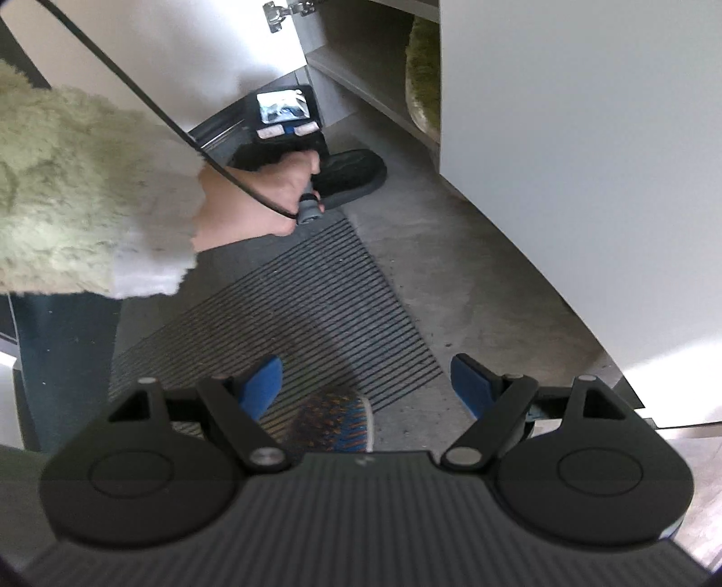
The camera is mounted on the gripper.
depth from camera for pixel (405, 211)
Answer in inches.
21.8

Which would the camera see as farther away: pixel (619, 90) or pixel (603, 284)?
pixel (603, 284)

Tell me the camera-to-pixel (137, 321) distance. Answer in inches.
21.5

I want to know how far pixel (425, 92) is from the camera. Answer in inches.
12.3

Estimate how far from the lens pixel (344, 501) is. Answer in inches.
1.9

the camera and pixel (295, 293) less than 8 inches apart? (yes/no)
No

